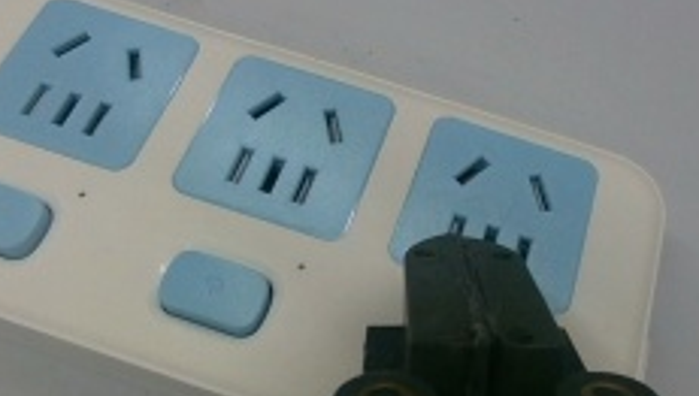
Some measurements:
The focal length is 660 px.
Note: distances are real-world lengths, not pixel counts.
**How far does the spot at [301, 273] sit from the spot at [143, 240]? Roughly is fine.**
28 mm.

**Find the depth of the power strip @ [216, 198]. Roughly is fine. Don't guess: give "n/a" if it isn't shown.**
122 mm.

